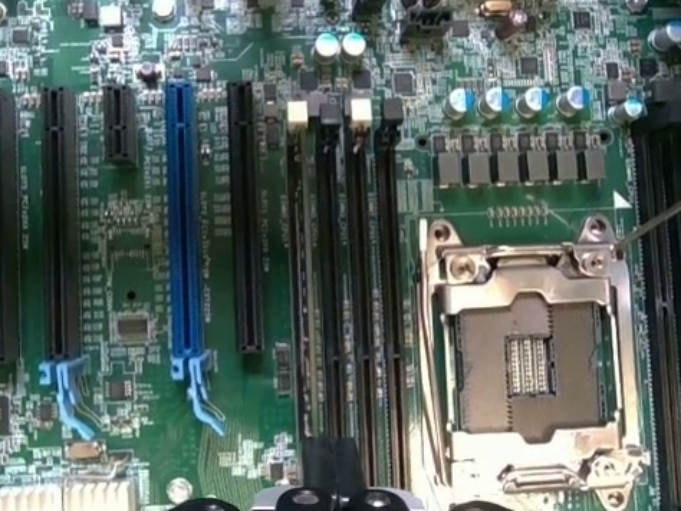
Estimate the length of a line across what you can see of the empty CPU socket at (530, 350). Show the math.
Physical span: about 8.4 cm
Endpoints: (521, 246), (544, 492)
Span in the image = sqrt((544 - 521)^2 + (492 - 246)^2) = 247 px
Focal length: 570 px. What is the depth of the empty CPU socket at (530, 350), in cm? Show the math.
Distance from the camera = focal length * physical span / span in the image = 570 * 8.4 / 247 = 19.4 cm
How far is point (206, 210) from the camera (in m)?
0.19
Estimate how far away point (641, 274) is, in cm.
19.9
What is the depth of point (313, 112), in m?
0.19
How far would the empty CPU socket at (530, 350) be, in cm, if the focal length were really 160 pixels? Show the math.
Distance from the camera = focal length * physical span / span in the image = 160 * 8.4 / 247 = 5.4 cm
